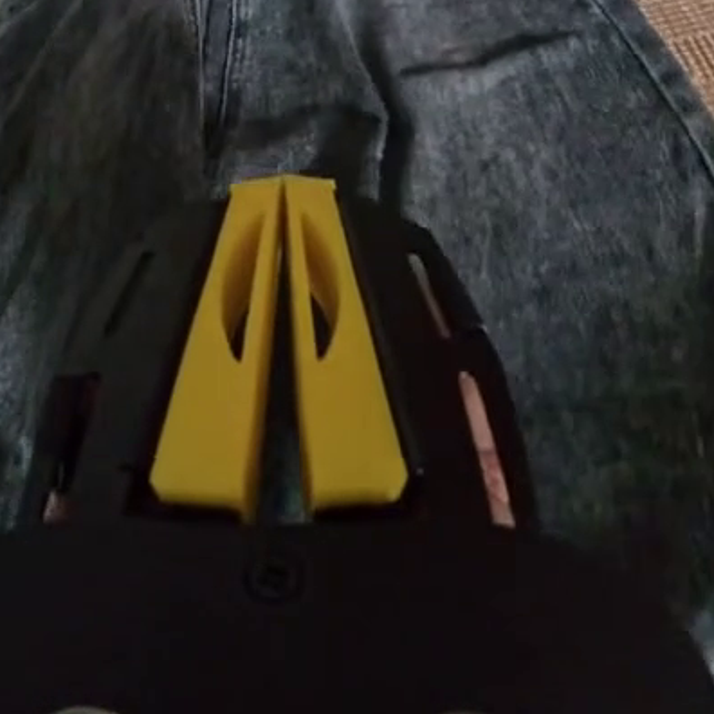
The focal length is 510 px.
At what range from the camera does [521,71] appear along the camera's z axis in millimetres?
285

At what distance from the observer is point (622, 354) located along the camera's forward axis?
9.89 inches

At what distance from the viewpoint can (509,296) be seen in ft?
0.88

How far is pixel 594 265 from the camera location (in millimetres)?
261

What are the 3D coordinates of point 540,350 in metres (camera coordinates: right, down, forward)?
(0.093, 0.001, 0.260)

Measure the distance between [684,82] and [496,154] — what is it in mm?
141

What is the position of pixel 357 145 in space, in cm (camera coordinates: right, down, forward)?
(0.3, -12.8, 29.5)

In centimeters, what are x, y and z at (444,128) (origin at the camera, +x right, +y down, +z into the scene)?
(5.7, -13.5, 28.9)

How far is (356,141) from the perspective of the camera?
0.30 metres

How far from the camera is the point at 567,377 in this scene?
25.5 cm

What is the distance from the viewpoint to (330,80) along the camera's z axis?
300 millimetres

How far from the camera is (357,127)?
0.30 meters

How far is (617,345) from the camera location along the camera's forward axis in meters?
0.25
